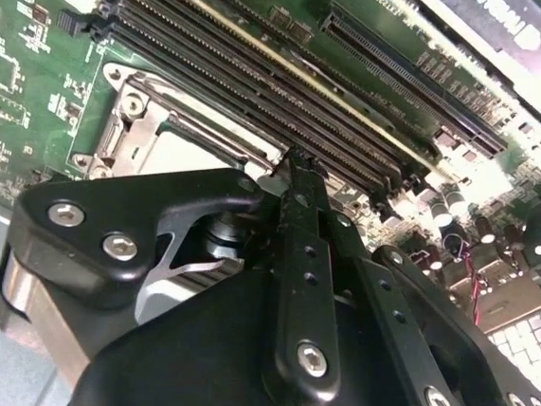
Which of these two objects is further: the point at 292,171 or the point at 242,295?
the point at 292,171

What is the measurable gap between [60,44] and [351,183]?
136 mm

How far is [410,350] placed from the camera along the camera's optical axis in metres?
0.073

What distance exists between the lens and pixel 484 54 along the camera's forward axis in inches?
2.75

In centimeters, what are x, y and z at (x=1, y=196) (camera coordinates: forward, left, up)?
(21.2, 15.2, 0.3)

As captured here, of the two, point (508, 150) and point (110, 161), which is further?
point (110, 161)

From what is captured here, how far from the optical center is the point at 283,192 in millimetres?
127

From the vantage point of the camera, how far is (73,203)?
73mm

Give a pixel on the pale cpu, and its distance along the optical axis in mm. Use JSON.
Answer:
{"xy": [175, 154], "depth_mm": 170}

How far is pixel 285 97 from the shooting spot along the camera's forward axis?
0.155 m

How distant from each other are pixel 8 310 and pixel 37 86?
0.408ft

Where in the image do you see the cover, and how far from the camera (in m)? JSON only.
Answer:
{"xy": [144, 141], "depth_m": 0.167}

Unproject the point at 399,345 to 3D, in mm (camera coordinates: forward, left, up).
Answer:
(73, -25, -28)

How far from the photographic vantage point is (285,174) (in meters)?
0.149

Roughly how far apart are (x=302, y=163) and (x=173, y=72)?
0.064 metres

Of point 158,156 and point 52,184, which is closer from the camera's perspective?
point 52,184

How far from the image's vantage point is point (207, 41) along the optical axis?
141mm

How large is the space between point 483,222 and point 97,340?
0.179 metres

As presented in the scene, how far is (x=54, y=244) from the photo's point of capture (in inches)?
2.55
